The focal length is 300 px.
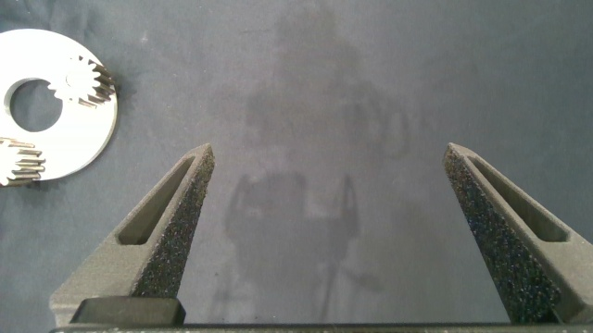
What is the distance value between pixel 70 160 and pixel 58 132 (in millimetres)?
28

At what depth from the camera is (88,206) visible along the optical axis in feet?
0.93

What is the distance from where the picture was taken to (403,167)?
1.016ft

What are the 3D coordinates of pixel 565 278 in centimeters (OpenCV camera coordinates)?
(5.9, 2.5, 6.7)

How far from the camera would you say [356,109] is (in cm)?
30.7

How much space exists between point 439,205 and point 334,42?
202 millimetres

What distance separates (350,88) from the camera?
12.11 inches

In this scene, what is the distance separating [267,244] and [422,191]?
16.8 cm

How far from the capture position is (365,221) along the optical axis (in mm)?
304

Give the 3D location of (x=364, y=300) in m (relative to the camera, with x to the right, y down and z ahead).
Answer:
(0.064, 0.134, 0.301)

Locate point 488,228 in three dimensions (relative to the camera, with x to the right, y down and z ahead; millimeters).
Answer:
(59, 20, 94)

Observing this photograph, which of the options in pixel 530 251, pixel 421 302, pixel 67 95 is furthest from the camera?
pixel 421 302

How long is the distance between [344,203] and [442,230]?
0.11 metres

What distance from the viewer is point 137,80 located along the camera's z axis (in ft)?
0.95

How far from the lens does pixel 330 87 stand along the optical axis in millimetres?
306

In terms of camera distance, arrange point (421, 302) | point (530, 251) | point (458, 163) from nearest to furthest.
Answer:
point (530, 251) → point (458, 163) → point (421, 302)

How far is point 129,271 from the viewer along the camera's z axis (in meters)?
0.07

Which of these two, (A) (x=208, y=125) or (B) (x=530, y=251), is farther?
(A) (x=208, y=125)

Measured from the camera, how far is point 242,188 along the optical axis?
0.967ft

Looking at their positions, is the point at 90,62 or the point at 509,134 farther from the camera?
the point at 509,134

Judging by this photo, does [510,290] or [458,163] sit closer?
[510,290]

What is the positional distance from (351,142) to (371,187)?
0.05m

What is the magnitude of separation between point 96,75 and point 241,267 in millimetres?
222
